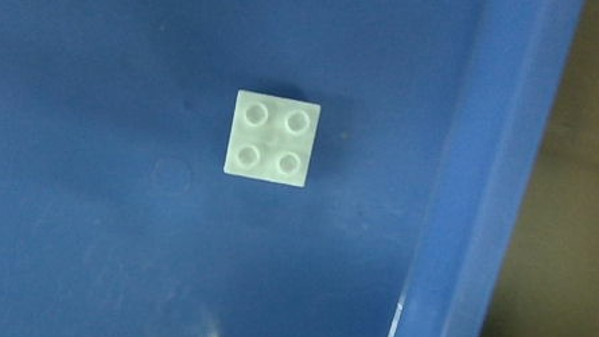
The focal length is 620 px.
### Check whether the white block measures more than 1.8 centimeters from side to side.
yes

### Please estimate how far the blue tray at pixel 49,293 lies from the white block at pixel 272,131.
About 12.2 centimeters, straight-line.

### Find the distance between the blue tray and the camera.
The depth is 27.8 centimeters.

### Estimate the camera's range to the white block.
24.5 centimeters.

